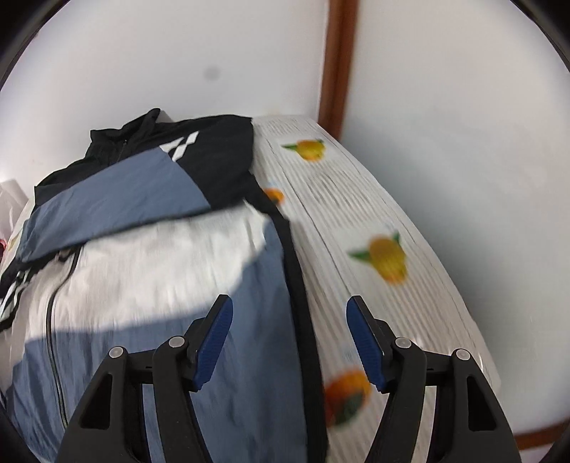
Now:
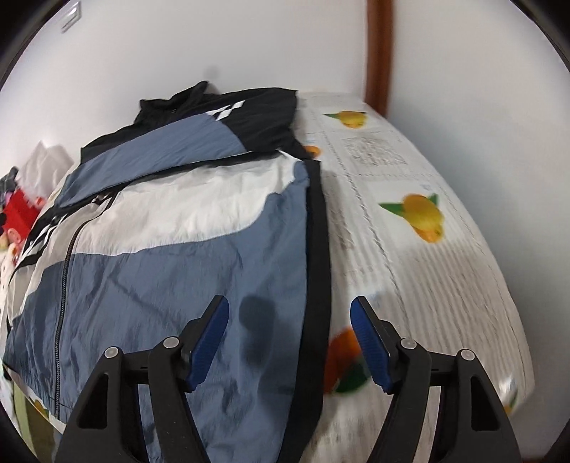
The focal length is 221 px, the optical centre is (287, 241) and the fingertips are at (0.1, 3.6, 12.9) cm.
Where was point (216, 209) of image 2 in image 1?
[192, 278]
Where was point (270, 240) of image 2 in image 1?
[256, 318]
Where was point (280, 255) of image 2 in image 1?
[270, 334]
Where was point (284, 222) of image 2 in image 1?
[266, 296]
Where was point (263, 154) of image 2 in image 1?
[227, 207]
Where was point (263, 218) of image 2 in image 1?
[243, 291]
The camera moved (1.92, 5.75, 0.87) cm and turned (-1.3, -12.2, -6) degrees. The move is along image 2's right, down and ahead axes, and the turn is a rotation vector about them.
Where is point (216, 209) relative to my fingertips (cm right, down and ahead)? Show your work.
Match in image 1: (192, 278)
Lens distortion: small
Corrected for the turn = (192, 278) rotated by (1.3, 12.2, 6) degrees = (241, 264)
Shift in y = 264 − 209 = 55 px
Pixels from centre = 264 − 241 = 23 px
Depth = (focal length × move down − pixels from centre × move ahead) ÷ shift = (221 × 5.75 − 23 × 0.87) ÷ 55 = (1270.75 − 20.01) ÷ 55 = 1250.74 ÷ 55 = 22.7 cm
Right of the camera ≈ -7.6 cm
Down from the camera ≈ -3.5 cm
From the fingertips = (right, down, depth) − fingertips = (-7.6, -3.5, 22.7) − (0.1, 3.6, 12.9) = (-7.7, -7.1, 9.8) cm
Between the fingers? no
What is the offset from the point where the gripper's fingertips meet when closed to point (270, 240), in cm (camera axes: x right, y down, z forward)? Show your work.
Match in image 1: (256, 318)
Lens distortion: small
Corrected for the turn = (256, 318) rotated by (1.3, 12.2, 6) degrees = (296, 310)
Shift in y = 310 − 240 = 70 px
Pixels from centre = 310 − 241 = 69 px
Depth = (focal length × move down − pixels from centre × move ahead) ÷ shift = (221 × 5.75 − 69 × 0.87) ÷ 70 = (1270.75 − 60.03) ÷ 70 = 1210.72 ÷ 70 = 17.3 cm
Right of the camera = (x − centre x) × depth ÷ focal length = (270 − 287) × 17.3 ÷ 221 = -1.3 cm
Down from the camera = (y − centre y) × depth ÷ focal length = (240 − 241) × 17.3 ÷ 221 = -0.1 cm
From the fingertips = (right, down, depth) − fingertips = (-1.3, -0.1, 17.3) − (0.1, 3.6, 12.9) = (-1.4, -3.7, 4.4) cm
Between the fingers? no
